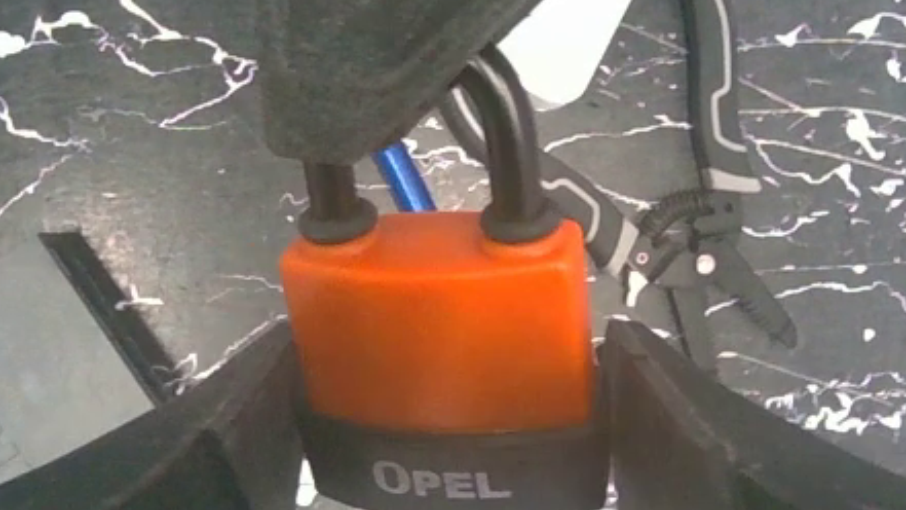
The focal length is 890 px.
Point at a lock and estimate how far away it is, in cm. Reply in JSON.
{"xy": [453, 404], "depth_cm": 12.1}
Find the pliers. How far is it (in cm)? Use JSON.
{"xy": [670, 253], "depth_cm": 33.7}
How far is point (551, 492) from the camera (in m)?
0.124
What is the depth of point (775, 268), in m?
0.351
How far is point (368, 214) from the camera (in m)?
0.122
